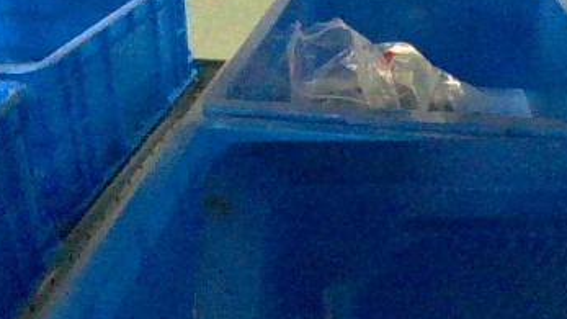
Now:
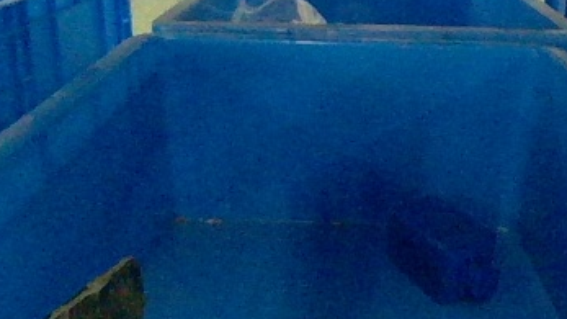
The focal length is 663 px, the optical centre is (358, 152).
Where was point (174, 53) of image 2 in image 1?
[224, 148]
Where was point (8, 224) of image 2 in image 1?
out of view
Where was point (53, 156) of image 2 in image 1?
out of view
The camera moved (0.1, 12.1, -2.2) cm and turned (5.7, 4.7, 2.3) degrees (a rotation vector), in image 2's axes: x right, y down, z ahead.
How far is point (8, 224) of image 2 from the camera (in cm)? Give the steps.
Same point in image 1: out of view, so can't triangulate
Depth by eye ≈ 28.4 cm
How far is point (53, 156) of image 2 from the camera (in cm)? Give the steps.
Same point in image 1: out of view, so can't triangulate
Depth by eye ≈ 32.8 cm
